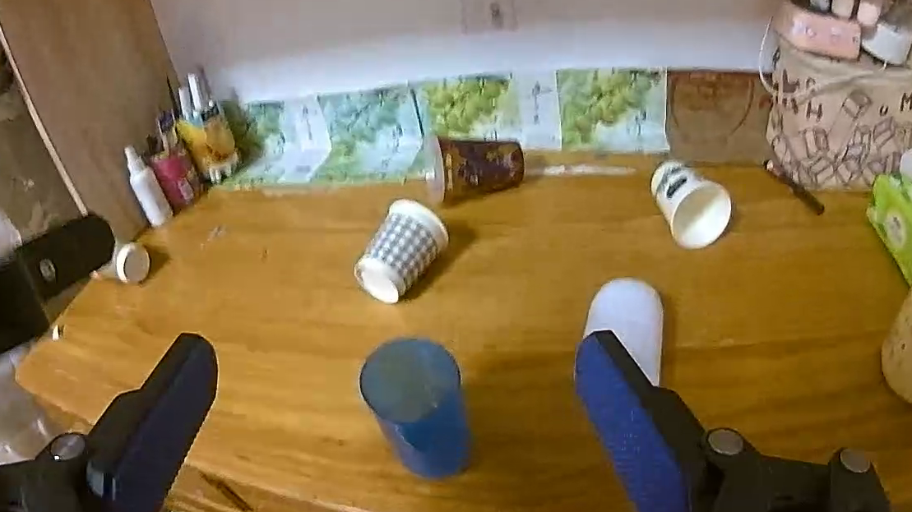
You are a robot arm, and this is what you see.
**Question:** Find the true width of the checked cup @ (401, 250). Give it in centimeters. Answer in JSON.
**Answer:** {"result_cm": 6.4}

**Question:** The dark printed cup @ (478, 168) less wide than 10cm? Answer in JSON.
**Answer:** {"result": true}

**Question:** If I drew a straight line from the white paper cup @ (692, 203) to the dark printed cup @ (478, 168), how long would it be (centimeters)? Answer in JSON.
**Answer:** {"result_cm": 24.7}

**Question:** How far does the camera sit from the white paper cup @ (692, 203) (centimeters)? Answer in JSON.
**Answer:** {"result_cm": 44.6}

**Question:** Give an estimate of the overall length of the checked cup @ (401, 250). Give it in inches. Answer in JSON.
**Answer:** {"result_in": 4.1}

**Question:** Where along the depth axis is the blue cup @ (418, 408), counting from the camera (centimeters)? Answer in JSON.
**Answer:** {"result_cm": 28.0}

